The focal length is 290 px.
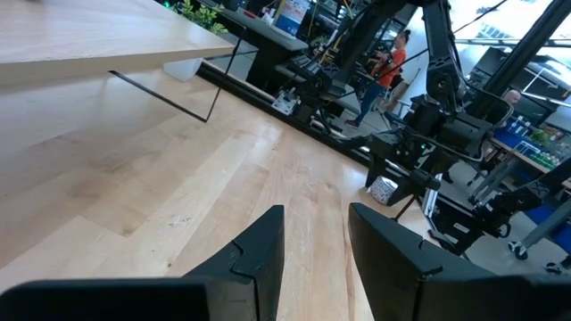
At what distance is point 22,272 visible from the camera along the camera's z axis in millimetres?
199

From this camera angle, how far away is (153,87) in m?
0.553

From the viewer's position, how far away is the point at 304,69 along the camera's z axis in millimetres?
1033

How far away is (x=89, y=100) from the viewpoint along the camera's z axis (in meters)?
0.413

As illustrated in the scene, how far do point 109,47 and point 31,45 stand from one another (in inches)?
2.19

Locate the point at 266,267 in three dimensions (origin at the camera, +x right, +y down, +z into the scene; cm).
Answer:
(-0.5, 2.5, 6.9)

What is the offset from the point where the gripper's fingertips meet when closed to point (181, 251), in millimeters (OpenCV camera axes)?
(-112, 66, 166)

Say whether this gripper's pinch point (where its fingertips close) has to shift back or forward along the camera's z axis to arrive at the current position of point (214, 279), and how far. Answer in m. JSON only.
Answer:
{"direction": "back", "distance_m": 0.072}

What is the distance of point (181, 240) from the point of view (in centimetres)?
28.6

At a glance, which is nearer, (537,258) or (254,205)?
(254,205)

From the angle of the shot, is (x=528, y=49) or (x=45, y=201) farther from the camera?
(x=528, y=49)

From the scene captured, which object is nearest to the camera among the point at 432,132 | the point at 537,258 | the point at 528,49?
the point at 432,132

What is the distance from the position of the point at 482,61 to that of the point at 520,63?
160.97 inches

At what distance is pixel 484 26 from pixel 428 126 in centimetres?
440.6

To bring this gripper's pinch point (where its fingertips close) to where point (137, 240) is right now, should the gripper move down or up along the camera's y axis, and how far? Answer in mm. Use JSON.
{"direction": "down", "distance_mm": 51}

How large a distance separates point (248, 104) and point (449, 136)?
1.506ft

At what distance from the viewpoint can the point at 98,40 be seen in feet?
0.702

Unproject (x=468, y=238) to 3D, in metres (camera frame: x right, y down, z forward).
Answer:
(0.515, 0.214, 0.814)

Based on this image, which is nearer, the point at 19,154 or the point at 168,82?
the point at 19,154

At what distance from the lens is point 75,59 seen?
0.175m

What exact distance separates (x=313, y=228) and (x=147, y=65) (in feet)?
0.952

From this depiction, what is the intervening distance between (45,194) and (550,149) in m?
4.515

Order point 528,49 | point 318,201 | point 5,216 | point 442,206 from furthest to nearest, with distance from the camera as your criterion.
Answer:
point 442,206 > point 528,49 > point 318,201 > point 5,216

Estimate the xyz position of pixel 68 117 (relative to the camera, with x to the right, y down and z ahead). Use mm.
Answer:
(-277, -58, 360)

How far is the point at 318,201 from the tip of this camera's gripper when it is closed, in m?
0.381

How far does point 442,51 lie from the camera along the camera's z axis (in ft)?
1.736

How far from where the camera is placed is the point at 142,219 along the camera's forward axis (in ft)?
0.932
